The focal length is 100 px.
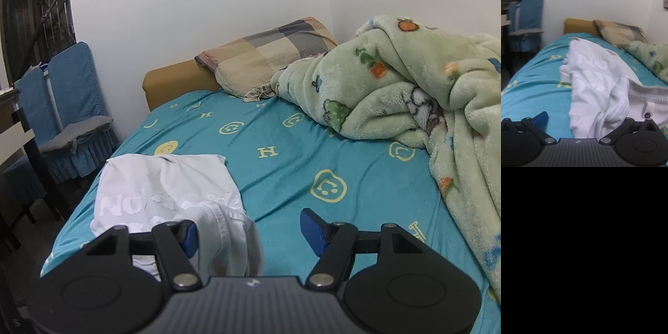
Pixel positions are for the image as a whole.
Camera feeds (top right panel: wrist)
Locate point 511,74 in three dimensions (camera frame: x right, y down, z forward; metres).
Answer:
(-0.654, -0.097, 0.678)

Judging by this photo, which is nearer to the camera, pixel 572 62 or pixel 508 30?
pixel 572 62

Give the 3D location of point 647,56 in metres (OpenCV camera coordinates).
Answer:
(0.436, -0.192, 0.532)

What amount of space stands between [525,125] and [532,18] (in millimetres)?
1362

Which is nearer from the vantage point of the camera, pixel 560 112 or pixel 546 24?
pixel 560 112

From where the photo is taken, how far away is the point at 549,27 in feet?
3.477

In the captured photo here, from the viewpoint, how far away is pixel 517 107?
17.9 centimetres

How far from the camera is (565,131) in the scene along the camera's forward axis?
0.516ft

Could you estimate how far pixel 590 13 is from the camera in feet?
3.153

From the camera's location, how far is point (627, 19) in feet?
3.202

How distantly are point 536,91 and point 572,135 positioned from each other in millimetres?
145

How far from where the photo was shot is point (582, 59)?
245 millimetres

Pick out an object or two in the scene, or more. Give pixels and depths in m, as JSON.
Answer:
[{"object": "teal bed sheet", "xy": [531, 90], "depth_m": 0.226}, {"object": "white garment", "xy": [594, 82], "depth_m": 0.202}]

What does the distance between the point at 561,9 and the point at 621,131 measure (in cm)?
133.2

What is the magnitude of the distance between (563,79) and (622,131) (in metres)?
0.220

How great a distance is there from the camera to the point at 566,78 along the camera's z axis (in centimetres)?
26.0

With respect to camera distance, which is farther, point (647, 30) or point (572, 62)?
point (647, 30)

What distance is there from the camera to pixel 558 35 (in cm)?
113.2
